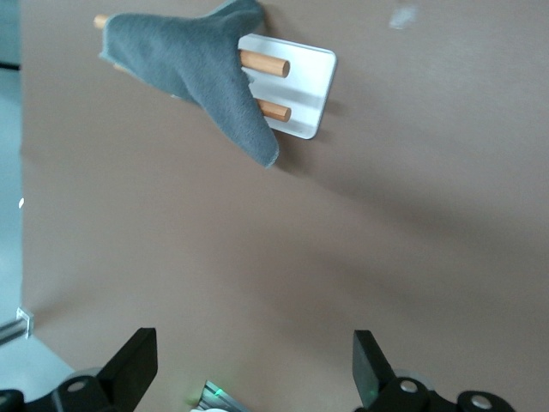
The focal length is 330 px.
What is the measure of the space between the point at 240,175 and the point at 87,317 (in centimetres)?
53.1

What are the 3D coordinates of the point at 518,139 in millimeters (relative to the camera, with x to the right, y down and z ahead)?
(242, -70, 330)

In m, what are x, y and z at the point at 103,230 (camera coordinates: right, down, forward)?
(-0.336, 0.040, 0.638)

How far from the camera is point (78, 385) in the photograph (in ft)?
0.336

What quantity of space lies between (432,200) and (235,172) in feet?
0.863

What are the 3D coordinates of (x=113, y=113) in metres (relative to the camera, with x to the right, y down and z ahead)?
(-0.277, -0.163, 0.560)

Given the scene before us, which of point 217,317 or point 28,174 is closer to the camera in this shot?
point 217,317

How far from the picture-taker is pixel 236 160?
1.563ft

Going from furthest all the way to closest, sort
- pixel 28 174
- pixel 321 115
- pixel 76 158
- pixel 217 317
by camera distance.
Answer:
pixel 28 174 → pixel 76 158 → pixel 217 317 → pixel 321 115

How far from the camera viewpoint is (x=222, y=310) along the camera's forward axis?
21.65 inches

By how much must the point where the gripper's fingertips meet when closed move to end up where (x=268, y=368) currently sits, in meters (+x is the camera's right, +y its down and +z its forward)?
(-0.003, 0.194, 0.371)

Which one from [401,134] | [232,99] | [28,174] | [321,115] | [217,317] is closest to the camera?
[232,99]

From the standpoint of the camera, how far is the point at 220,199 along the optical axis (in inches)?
19.80

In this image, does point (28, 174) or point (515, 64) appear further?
point (28, 174)

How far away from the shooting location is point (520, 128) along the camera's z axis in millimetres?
328

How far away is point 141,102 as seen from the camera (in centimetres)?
52.8

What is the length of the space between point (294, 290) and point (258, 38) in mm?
344

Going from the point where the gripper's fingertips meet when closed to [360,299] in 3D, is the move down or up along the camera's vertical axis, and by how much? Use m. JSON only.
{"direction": "down", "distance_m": 0.056}

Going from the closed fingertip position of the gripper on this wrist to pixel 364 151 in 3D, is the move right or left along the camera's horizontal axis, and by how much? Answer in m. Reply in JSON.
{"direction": "right", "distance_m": 0.115}

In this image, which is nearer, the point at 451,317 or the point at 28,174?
the point at 451,317

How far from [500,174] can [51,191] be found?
778 mm

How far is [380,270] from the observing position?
421 mm

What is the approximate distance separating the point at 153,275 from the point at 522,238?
554 millimetres

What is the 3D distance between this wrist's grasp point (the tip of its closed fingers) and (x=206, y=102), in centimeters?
25.2

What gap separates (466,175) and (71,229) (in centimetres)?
71.3

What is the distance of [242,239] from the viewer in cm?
50.2

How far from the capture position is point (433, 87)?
35.2 centimetres
